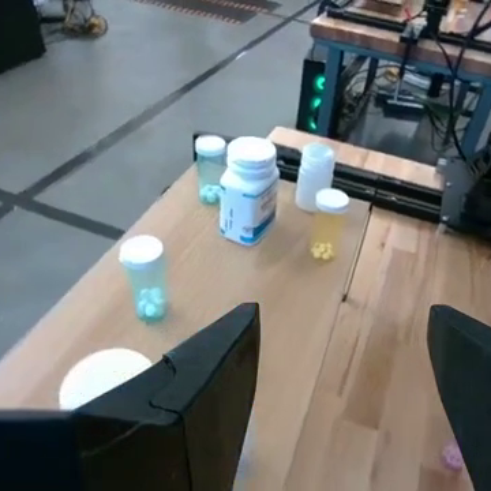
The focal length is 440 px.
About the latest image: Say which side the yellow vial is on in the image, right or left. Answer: Right.
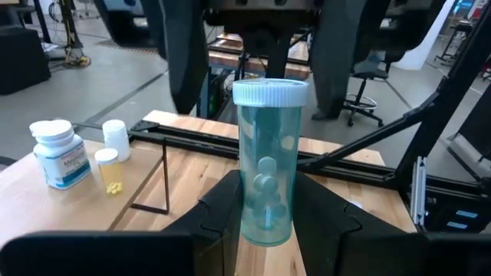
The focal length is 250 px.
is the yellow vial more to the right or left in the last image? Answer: Left.
